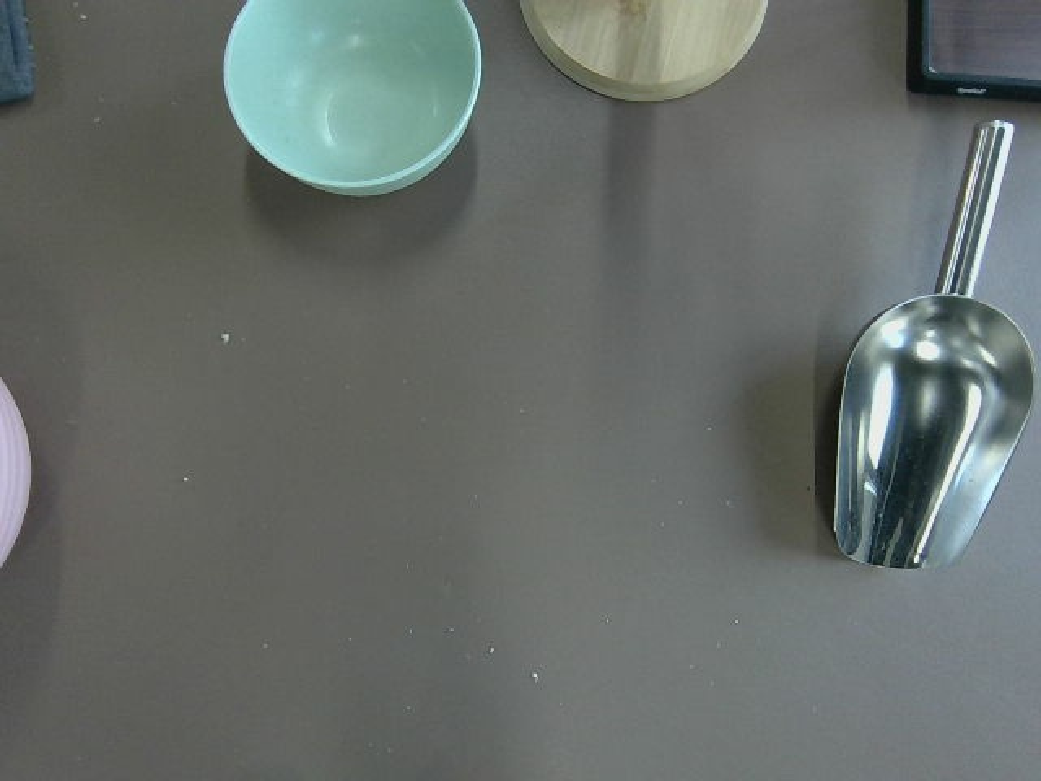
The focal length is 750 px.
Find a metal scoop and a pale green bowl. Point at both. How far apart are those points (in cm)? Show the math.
Metal scoop: at (937, 389), depth: about 40.1 cm
Pale green bowl: at (352, 93), depth: about 43.8 cm
Gap across the image: about 36.4 cm
Depth gap = 43.8 - 40.1 = 3.7 cm
Distance = sqrt(gap across the image^2 + depth gap^2) = sqrt(36.4^2 + 3.7^2) = 36.6 cm
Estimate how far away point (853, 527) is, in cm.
40.5
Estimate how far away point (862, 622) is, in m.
0.411
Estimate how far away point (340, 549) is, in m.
0.416
